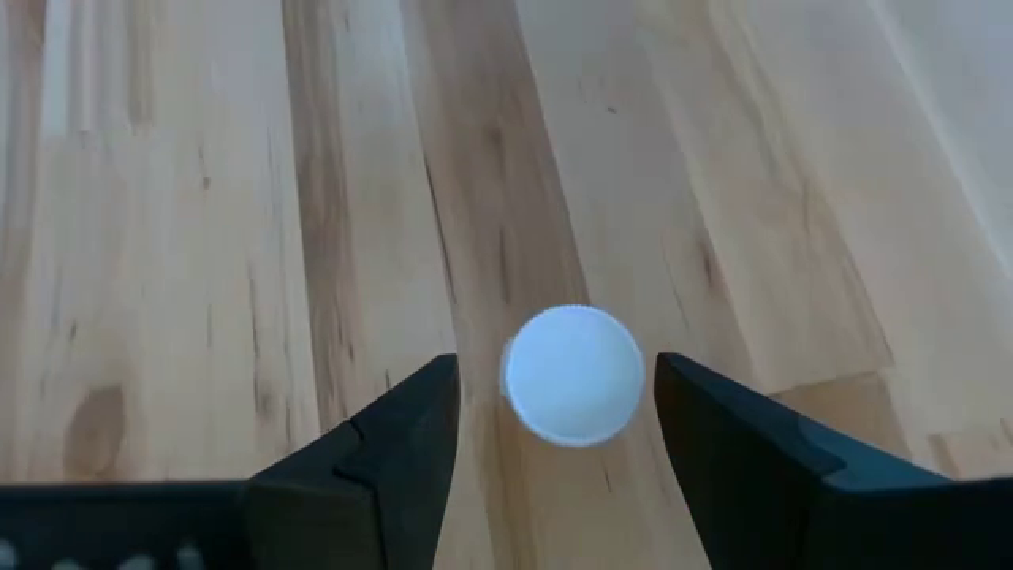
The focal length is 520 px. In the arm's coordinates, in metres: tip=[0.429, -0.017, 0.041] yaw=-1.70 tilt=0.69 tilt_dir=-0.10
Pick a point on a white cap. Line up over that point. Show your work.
White cap: at (573, 376)
Going straight down, the gripper lands at: (565, 374)
Offset right in the image ≈ 0.001 m
Offset up in the image ≈ -0.002 m
Image right, in the arm's axes = (cos(yaw), sin(yaw)) = (cos(-1.70), sin(-1.70)) = (-0.129, -0.992)
Image up, in the arm's axes = (-sin(yaw), cos(yaw)) = (0.992, -0.129)
Move = offset right × image right + offset up × image up = 0.001 × (-0.129, -0.992) + (-0.002) × (0.992, -0.129) = (-0.002, -0.001) m
Target = tip + move = (0.429, -0.017) + (-0.002, -0.001) = (0.427, -0.018) m
Length of the move = √((-0.002)² + (-0.001)²) = 0.002 m
Lined up before moving (within 0.02 m)? 0.002 < 0.02, so yes
